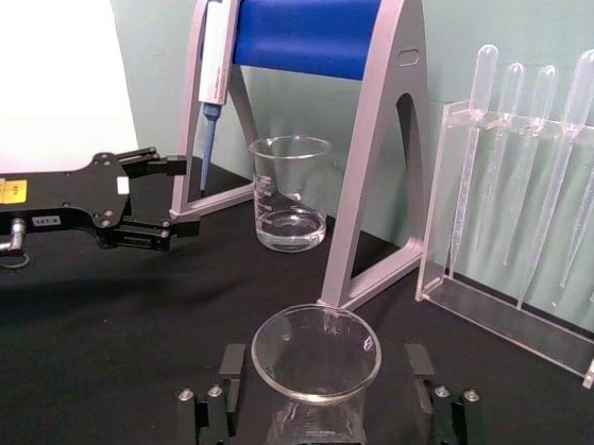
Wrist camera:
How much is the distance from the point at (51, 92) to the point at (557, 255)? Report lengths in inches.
39
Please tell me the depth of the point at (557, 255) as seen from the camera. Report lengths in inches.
14
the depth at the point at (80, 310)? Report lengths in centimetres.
40
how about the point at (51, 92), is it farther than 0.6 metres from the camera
yes
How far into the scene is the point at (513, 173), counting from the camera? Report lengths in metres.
0.36
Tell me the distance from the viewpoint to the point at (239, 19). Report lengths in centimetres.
45
